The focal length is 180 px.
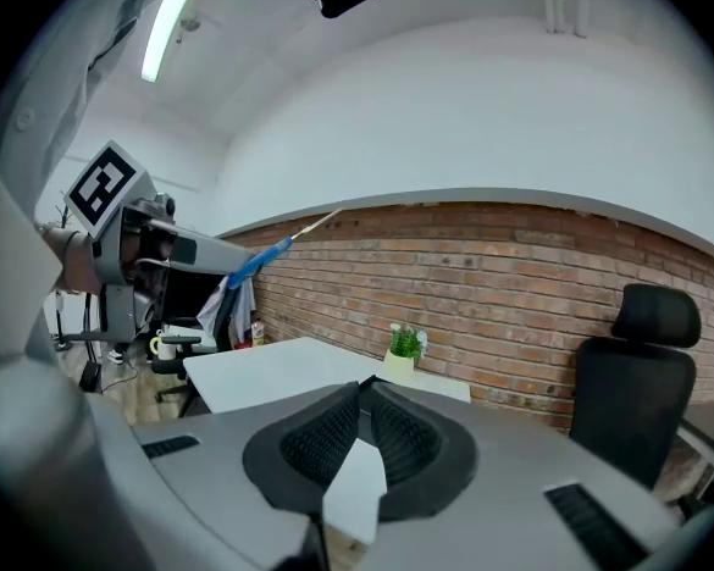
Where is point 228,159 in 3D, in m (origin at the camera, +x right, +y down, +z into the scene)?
(-1.976, -1.938, 2.208)

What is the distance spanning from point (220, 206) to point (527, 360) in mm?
3102

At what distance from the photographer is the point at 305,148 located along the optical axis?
3.453 ft

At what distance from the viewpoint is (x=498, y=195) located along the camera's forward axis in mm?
519

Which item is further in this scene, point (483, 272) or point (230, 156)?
point (230, 156)

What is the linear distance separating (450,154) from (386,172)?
27.1cm

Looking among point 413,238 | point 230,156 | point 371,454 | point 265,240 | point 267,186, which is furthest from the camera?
point 230,156

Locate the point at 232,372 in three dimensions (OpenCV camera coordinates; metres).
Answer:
(-0.402, 0.278, 0.501)

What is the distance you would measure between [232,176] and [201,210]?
1.350m

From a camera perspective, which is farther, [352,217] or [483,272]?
[352,217]

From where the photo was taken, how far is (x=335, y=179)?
0.870m

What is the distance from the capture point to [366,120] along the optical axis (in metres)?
0.800

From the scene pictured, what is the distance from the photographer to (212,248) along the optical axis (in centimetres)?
12.9

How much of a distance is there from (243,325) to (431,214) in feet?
4.817

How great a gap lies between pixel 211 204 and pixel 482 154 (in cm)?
333.8

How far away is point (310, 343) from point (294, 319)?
0.299m

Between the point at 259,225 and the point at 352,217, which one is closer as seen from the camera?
the point at 352,217

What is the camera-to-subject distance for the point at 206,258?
127mm

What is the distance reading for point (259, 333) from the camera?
120.0 cm

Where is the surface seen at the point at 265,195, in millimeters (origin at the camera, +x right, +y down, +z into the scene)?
(-710, -694, 1278)

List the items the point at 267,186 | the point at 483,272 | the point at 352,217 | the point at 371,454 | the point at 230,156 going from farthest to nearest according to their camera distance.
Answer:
the point at 230,156
the point at 267,186
the point at 352,217
the point at 483,272
the point at 371,454

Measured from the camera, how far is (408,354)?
0.638 meters

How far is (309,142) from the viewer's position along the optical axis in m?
1.042
